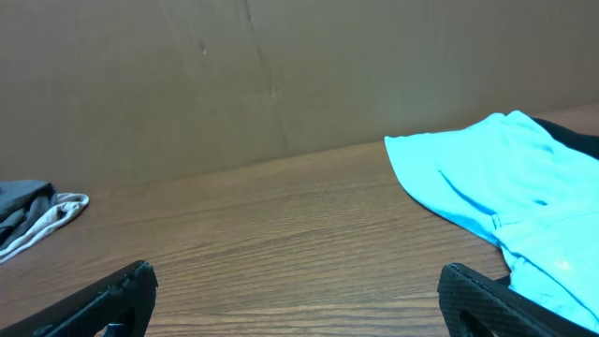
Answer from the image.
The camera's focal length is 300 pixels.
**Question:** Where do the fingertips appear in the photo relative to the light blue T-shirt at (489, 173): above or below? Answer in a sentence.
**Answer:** In the photo, the fingertips are below the light blue T-shirt at (489, 173).

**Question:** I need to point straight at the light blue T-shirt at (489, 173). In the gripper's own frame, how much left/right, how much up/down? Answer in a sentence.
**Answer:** It's 26.1 centimeters to the right and 10.7 centimeters down.

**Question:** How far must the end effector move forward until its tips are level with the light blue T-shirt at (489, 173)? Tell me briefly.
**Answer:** The light blue T-shirt: 30.1 centimeters.

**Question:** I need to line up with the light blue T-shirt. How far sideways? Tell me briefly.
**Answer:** Something like 26.1 centimeters to the right.

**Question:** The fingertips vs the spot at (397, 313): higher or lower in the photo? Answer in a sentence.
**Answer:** In the photo, the fingertips appear higher than the spot at (397, 313).

